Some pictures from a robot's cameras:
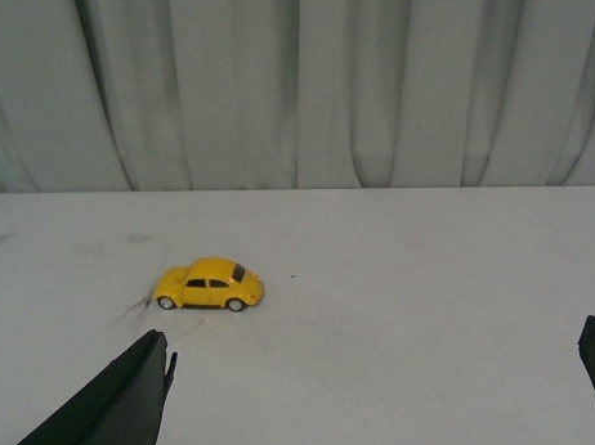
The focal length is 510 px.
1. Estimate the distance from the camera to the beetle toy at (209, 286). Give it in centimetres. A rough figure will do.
47 cm.
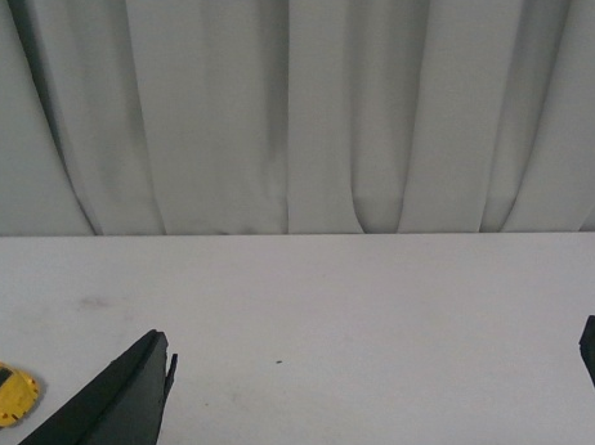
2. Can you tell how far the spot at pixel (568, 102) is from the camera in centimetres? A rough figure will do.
48 cm.
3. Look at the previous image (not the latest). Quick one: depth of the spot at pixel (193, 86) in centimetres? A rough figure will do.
59 cm.
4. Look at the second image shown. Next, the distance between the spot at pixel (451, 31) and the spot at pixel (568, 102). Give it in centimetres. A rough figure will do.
14 cm.
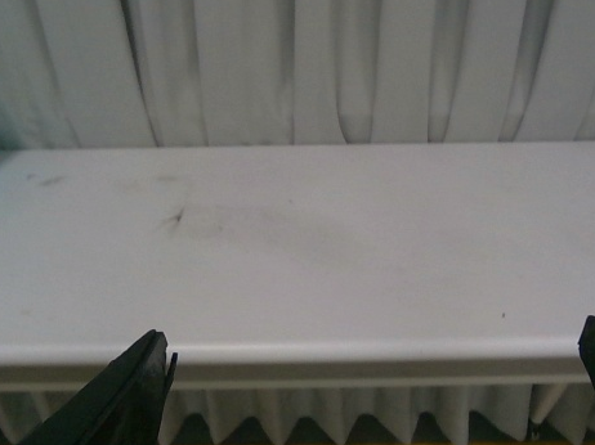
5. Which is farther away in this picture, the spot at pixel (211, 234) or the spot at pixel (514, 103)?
The spot at pixel (514, 103).
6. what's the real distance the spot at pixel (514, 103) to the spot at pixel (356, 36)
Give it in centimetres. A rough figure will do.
26 cm.
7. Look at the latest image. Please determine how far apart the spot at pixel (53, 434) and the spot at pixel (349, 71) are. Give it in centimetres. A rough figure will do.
70 cm.
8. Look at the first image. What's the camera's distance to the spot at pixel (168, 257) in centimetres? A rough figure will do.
58 cm.
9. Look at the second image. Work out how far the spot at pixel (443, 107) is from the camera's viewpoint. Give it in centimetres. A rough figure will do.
49 cm.
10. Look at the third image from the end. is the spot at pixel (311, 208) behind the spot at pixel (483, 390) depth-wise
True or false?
True.
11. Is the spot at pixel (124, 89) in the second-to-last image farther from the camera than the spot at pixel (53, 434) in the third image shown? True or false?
True.
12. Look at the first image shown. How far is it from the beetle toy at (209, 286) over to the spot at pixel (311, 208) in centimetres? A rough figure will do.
23 cm.
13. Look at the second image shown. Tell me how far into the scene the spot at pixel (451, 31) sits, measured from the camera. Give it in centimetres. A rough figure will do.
44 cm.
